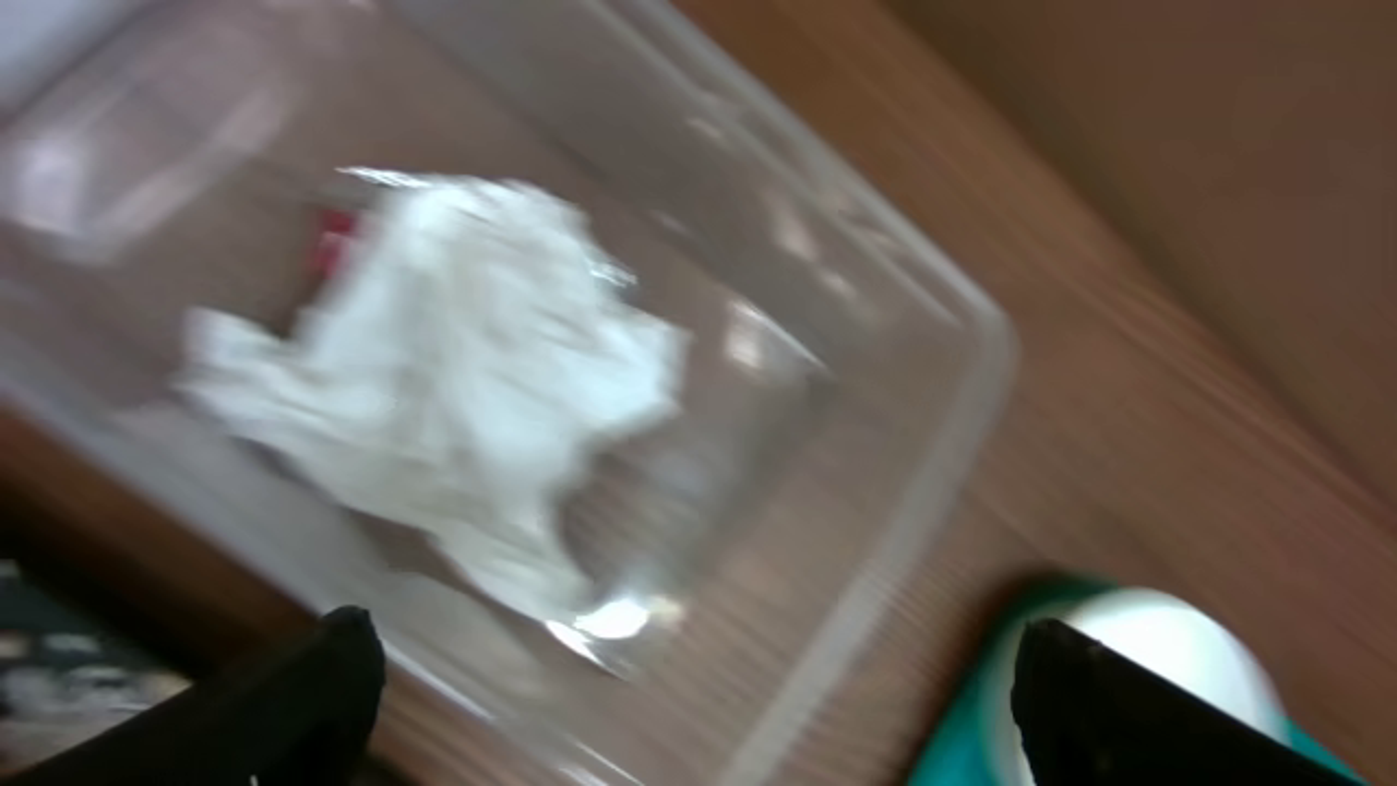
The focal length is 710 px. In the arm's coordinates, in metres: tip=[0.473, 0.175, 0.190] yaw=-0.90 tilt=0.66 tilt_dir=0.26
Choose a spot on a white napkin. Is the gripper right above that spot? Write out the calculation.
White napkin: at (404, 352)
Spot straight below the gripper: (554, 549)
Offset right in the image ≈ -0.055 m
Offset up in the image ≈ 0.066 m
Image right, in the arm's axes = (cos(yaw), sin(yaw)) = (cos(-0.90), sin(-0.90)) = (0.622, -0.783)
Image up, in the arm's axes = (-sin(yaw), cos(yaw)) = (0.783, 0.622)
Move = offset right * image right + offset up * image up = -0.055 * (0.622, -0.783) + 0.066 * (0.783, 0.622) = (0.017, 0.084) m
New position = tip + move = (0.473, 0.175) + (0.017, 0.084) = (0.490, 0.259) m
Length of the move = sqrt(0.017^2 + 0.084^2) = 0.086 m
Lined up (within 0.02 m)? 0.086 >= 0.02, so no
